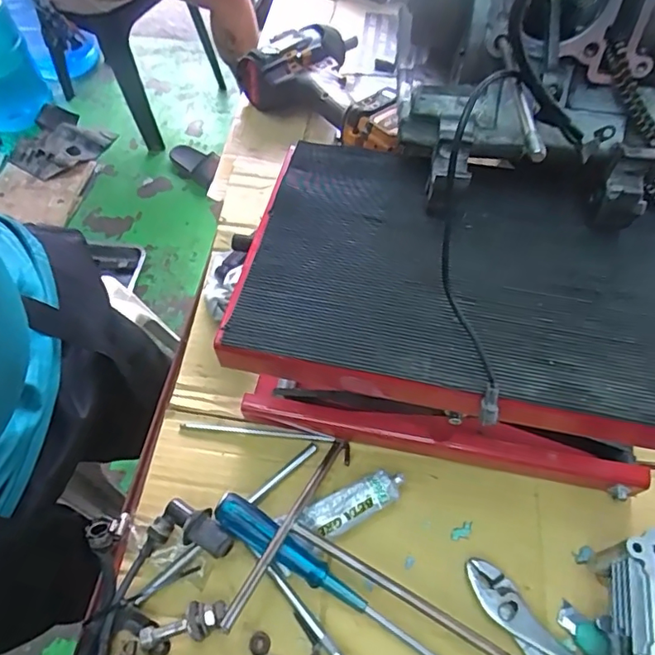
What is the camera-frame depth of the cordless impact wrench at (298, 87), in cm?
69.9
